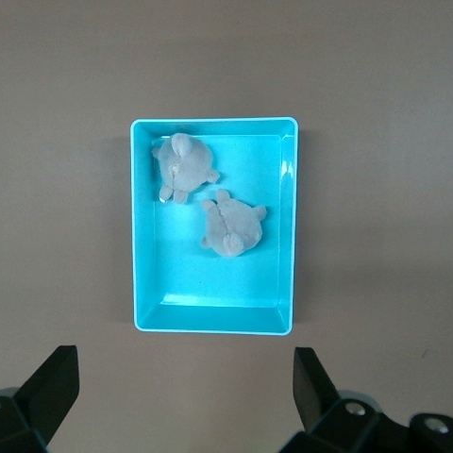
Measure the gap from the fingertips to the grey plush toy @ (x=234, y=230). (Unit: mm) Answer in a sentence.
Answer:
That's about 420 mm.
